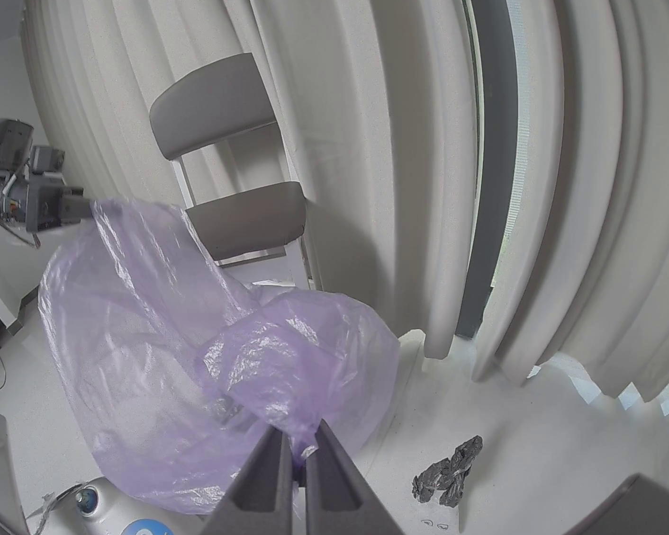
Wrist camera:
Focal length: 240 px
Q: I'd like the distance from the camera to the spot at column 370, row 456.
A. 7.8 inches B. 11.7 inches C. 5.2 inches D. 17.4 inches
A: D
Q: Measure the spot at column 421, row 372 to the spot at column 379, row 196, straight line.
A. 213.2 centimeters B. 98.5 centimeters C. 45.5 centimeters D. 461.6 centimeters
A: C
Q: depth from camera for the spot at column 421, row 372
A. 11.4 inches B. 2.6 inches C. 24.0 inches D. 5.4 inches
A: C
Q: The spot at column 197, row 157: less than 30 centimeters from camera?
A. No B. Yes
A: A
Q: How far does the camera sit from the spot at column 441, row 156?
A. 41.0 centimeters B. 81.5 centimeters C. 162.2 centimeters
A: A
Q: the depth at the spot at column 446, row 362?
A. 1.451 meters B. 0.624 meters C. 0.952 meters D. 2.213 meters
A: B
